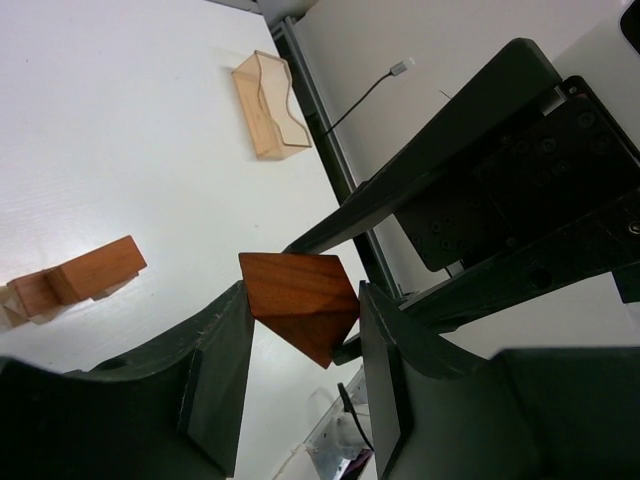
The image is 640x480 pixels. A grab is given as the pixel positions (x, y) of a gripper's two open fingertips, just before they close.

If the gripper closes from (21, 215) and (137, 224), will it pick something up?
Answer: No

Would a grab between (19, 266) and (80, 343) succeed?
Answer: No

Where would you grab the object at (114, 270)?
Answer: [[61, 249], [93, 310]]

